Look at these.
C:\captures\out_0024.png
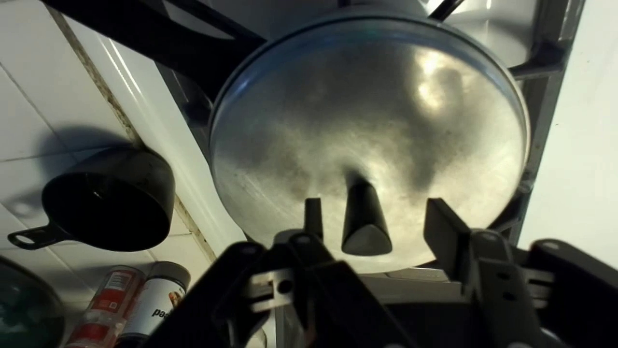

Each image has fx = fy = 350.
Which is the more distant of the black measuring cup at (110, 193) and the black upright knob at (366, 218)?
black measuring cup
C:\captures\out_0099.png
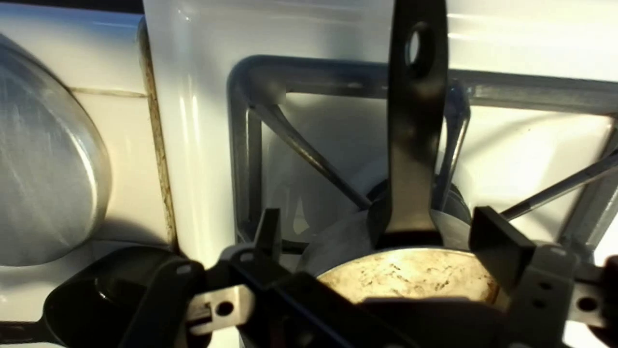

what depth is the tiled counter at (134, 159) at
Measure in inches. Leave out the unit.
9
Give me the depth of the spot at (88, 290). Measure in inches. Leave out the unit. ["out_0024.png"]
17
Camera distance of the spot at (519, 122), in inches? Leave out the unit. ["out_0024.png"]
6
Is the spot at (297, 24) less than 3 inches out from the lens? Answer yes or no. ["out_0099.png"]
No.
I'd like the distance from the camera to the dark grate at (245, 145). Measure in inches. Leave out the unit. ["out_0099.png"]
9
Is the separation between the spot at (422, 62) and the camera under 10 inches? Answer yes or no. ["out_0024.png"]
Yes.
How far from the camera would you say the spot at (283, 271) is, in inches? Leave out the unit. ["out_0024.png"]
5
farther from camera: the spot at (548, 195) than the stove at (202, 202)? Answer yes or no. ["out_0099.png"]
No.
